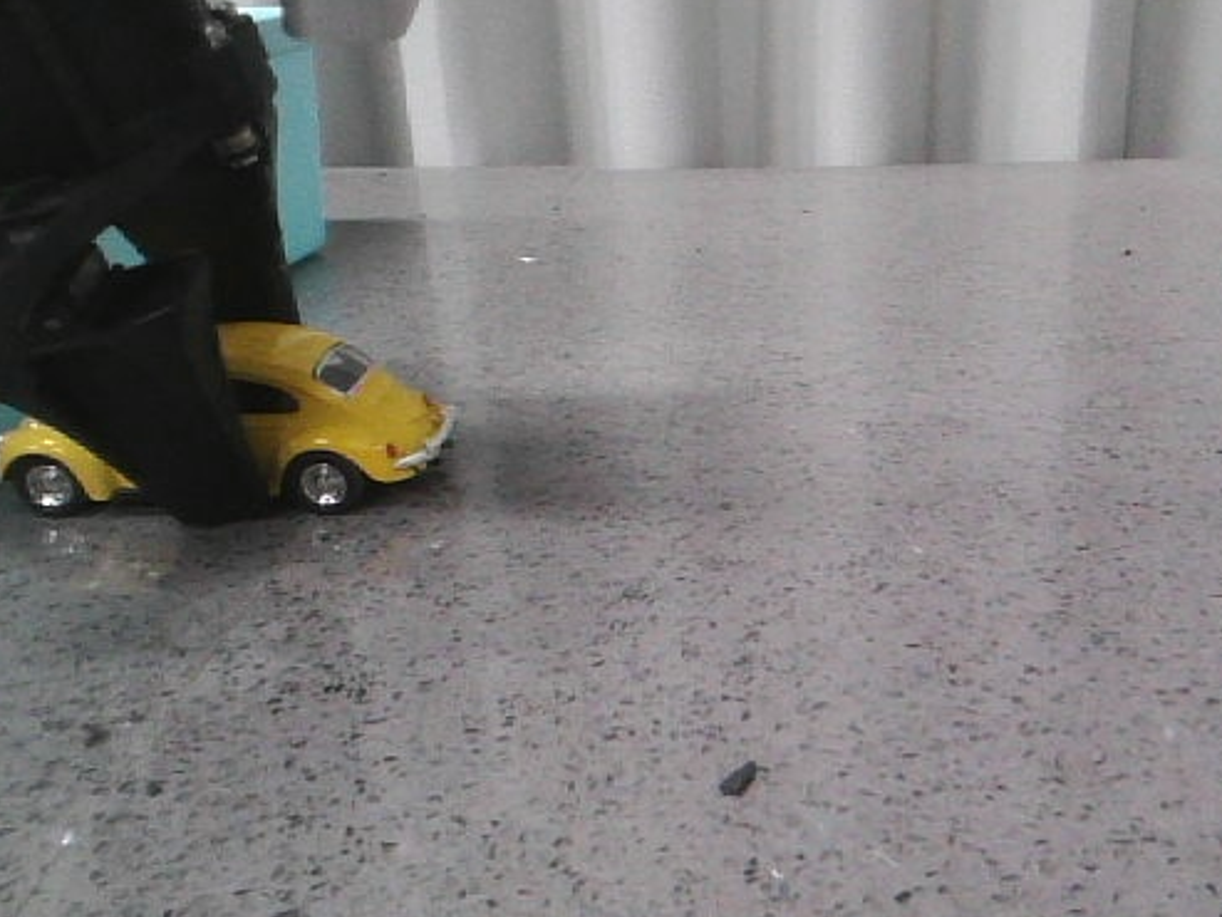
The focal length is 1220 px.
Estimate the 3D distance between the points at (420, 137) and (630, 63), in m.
0.136
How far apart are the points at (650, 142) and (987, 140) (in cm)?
20.7
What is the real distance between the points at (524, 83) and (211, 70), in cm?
52.4
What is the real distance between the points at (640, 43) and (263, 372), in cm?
45.5
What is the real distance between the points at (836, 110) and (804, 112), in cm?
3.9
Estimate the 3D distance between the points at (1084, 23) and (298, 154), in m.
0.433
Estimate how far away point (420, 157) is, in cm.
72.9
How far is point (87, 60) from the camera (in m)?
0.236
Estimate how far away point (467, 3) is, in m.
0.707
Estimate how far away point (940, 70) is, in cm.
78.4
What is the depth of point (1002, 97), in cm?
73.5
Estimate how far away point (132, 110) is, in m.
0.244
